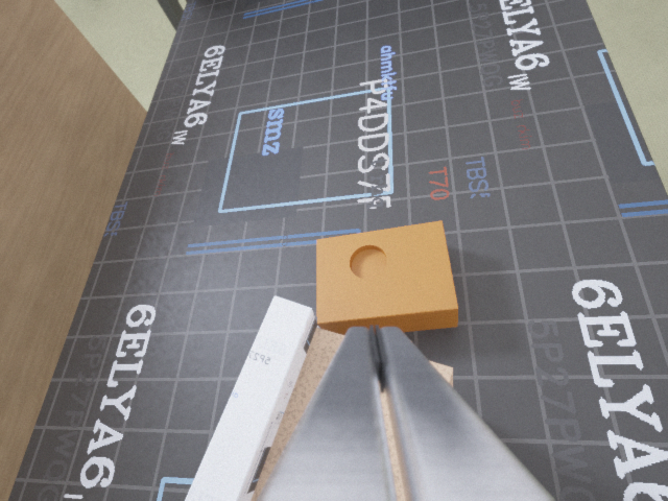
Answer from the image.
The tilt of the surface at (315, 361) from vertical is 90 degrees.
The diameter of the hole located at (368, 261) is 0.027 metres.
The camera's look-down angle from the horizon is 58 degrees.
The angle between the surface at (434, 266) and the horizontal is 0 degrees.
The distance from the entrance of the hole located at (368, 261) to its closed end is 0.007 metres.
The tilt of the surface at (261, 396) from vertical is 78 degrees.
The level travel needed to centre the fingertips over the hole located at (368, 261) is 0.104 metres.
